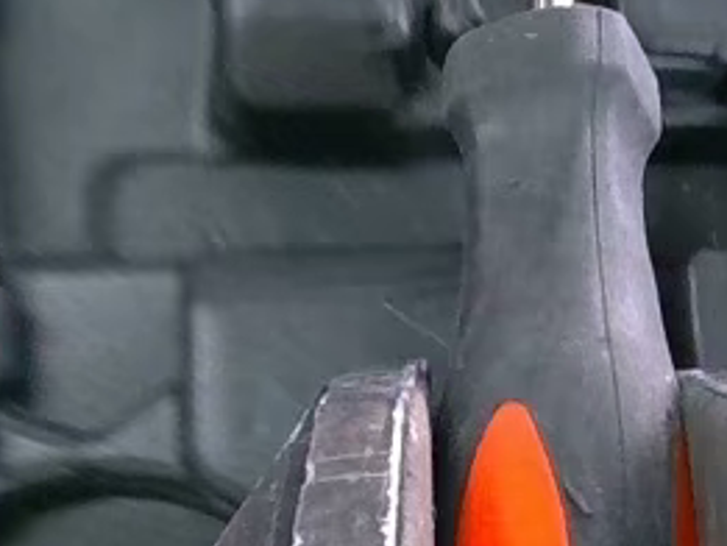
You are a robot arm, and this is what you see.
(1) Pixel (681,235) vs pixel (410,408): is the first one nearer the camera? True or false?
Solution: False.
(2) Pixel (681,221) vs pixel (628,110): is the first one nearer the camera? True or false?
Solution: False.
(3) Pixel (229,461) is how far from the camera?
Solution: The depth is 117mm.
